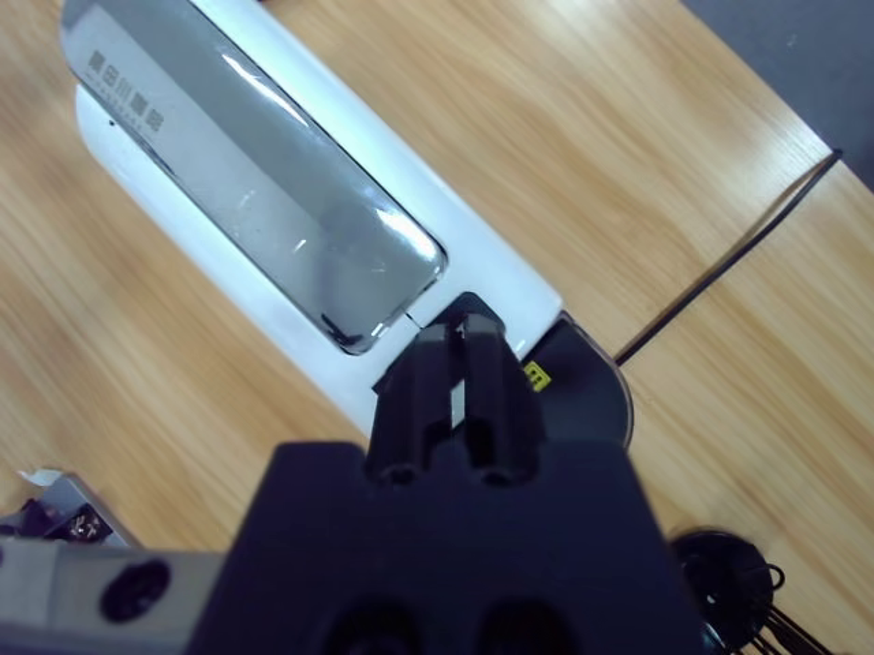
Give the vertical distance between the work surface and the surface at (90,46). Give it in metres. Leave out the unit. 0.221
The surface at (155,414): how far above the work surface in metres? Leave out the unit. 0.000
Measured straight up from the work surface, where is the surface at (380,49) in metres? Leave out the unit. 0.000
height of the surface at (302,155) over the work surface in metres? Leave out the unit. 0.220
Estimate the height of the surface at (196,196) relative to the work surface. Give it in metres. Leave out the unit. 0.214
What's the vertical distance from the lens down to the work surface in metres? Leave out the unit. 0.355
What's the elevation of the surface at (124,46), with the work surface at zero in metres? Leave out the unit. 0.221
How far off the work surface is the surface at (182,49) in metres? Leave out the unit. 0.221
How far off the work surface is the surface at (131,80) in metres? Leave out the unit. 0.219
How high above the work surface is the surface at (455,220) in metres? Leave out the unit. 0.216
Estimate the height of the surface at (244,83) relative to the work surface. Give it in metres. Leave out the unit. 0.220
